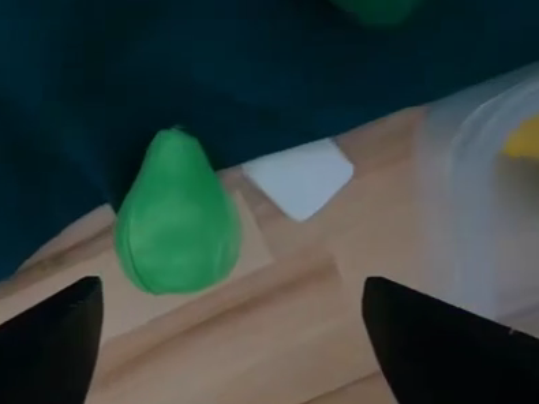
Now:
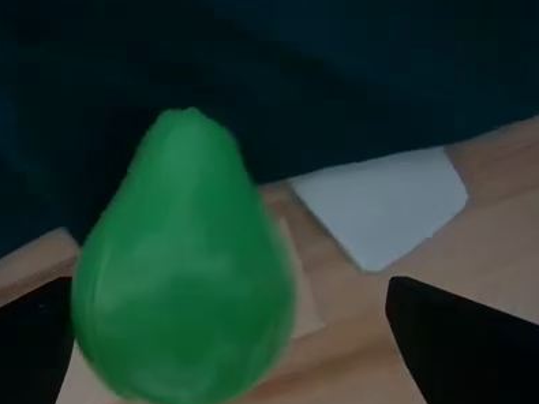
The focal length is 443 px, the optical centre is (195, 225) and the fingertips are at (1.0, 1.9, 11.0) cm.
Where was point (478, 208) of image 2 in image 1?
[361, 176]
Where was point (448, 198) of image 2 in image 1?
[341, 171]
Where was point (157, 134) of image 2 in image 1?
[160, 146]
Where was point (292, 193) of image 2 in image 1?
[243, 173]
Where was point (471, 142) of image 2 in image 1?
[347, 135]
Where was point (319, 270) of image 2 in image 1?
[267, 223]
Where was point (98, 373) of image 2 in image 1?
[139, 286]
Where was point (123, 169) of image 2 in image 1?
[141, 166]
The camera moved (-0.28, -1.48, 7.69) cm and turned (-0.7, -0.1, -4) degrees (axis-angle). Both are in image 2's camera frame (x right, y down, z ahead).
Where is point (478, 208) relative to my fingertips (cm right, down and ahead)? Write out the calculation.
In image 1: (361, 176)
Lens distortion: small
With the camera's turn undone = (361, 176) rotated by (0.7, 0.1, 4) degrees = (365, 182)
Disparity in x = 365 - 478 = -113 px
Pixels from centre = 365 - 195 = 170 px
Depth = (focal length * move right - pixels from centre * move ahead) / disparity = (443 * (-0.28) - 170 * 7.69) / (-113) = (-124.04 - 1307.3) / (-113) = -1431.34 / (-113) = 12.7 cm
Right of the camera = (x - centre x) * depth / focal length = (478 - 195) * 12.7 / 443 = 8.1 cm
Down from the camera = (y - centre y) * depth / focal length = (208 - 225) * 12.7 / 443 = -0.5 cm
From the fingertips = (right, down, depth) - fingertips = (8.1, -0.5, 12.7) - (1.0, 1.9, 11.0) = (7.1, -2.4, 1.7) cm
Would the fingertips close on that exact spot? no
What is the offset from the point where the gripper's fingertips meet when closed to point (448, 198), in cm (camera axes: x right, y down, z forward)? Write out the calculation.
In image 1: (341, 171)
Lens distortion: small
With the camera's turn undone = (341, 171) rotated by (0.7, 0.1, 4) degrees = (346, 176)
Disparity in x = 346 - 448 = -102 px
Pixels from centre = 346 - 195 = 151 px
Depth = (focal length * move right - pixels from centre * move ahead) / disparity = (443 * (-0.28) - 151 * 7.69) / (-102) = (-124.04 - 1161.19) / (-102) = -1285.23 / (-102) = 12.6 cm
Right of the camera = (x - centre x) * depth / focal length = (448 - 195) * 12.6 / 443 = 7.2 cm
Down from the camera = (y - centre y) * depth / focal length = (198 - 225) * 12.6 / 443 = -0.8 cm
From the fingertips = (right, down, depth) - fingertips = (7.2, -0.8, 12.6) - (1.0, 1.9, 11.0) = (6.2, -2.7, 1.6) cm
Would the fingertips close on that exact spot? no
